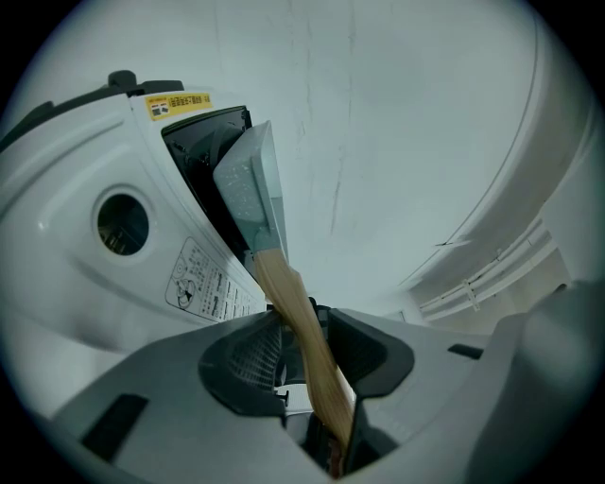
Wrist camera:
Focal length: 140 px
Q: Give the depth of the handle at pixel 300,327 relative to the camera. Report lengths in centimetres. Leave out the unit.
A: 8.5
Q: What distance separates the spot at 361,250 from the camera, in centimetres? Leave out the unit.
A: 86.7
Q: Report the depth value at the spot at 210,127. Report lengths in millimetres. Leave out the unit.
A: 90
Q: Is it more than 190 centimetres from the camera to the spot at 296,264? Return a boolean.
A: False
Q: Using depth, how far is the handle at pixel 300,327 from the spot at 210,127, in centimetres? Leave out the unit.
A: 17.4
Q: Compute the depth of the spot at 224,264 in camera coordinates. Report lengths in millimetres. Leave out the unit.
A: 105
